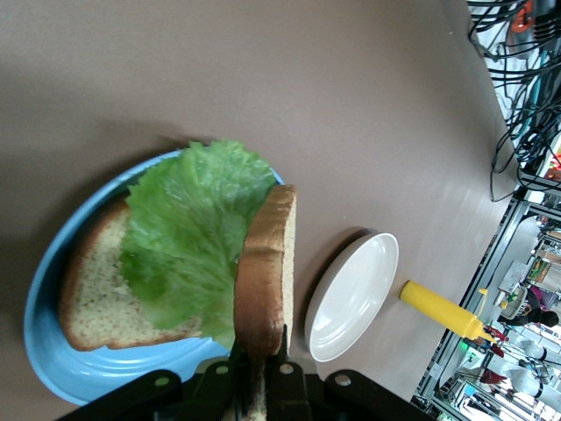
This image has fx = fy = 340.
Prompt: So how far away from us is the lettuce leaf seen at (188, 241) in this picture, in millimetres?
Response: It's about 182 mm away.

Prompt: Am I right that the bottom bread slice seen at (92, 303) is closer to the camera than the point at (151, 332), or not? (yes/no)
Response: yes

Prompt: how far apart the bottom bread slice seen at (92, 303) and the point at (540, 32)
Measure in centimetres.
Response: I get 79.0 cm.

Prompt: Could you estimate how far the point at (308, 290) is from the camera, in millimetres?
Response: Somewhere near 414 mm.

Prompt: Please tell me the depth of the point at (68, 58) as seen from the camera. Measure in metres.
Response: Roughly 0.162 m from the viewpoint.

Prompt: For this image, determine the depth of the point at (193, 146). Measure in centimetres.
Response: 19.0 cm, roughly.

